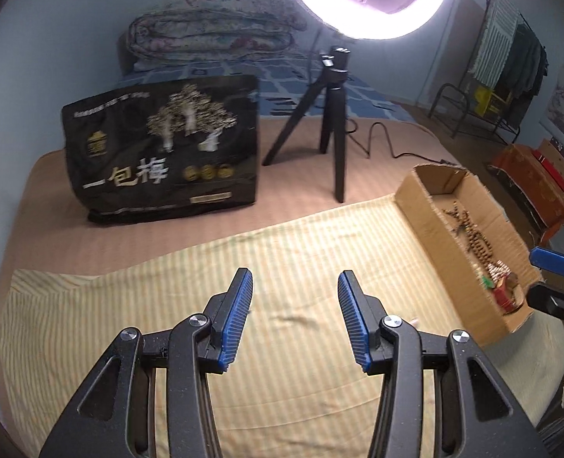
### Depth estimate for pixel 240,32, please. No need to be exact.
Depth: 70 cm.

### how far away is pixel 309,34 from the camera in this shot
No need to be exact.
About 99 cm.

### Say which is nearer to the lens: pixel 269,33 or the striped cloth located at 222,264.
That's the striped cloth located at 222,264.

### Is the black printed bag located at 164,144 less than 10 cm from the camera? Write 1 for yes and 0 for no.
0

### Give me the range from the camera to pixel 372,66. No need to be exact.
I'd estimate 138 cm.

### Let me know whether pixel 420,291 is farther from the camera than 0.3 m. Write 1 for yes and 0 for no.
0

